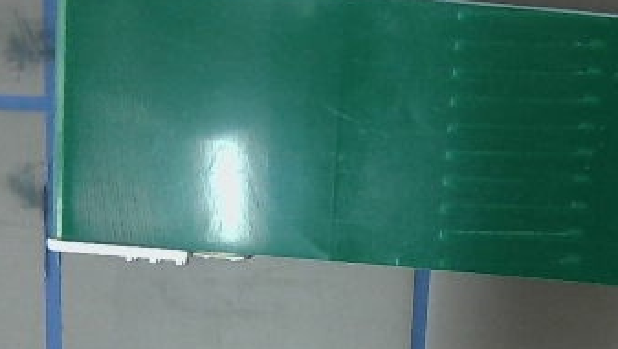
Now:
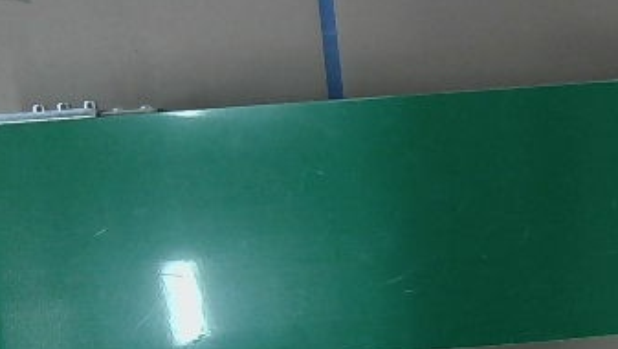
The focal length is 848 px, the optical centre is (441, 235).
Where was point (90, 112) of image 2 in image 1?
out of view
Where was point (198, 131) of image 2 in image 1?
[300, 9]
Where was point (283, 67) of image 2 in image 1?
out of view
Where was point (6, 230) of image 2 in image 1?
[91, 81]
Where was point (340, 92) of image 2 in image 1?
out of view
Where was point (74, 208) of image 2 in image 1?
[163, 69]
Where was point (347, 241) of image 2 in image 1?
[436, 150]
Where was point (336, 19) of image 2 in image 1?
out of view
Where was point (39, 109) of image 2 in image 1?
out of view
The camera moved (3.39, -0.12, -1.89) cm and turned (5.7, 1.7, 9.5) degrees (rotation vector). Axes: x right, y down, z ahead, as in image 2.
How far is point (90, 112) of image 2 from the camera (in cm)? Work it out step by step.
Match in image 1: out of view, so can't triangulate
Estimated depth ≈ 48.0 cm
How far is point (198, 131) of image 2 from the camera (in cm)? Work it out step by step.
Match in image 1: (300, 9)
Lens distortion: small
Without the rotation = (300, 9) rotated by (-5.7, -1.7, -9.5) degrees = (249, 124)
Disparity in x = 249 − 198 = 51 px
Pixels from centre = 249 − 441 = -192 px
Depth = (focal length × move right − pixels from centre × move ahead) / disparity = (848 × 3.39 − (-192) × (-1.89)) / 51 = (2874.72 − 362.88) / 51 = 2511.84 / 51 = 49.3 cm
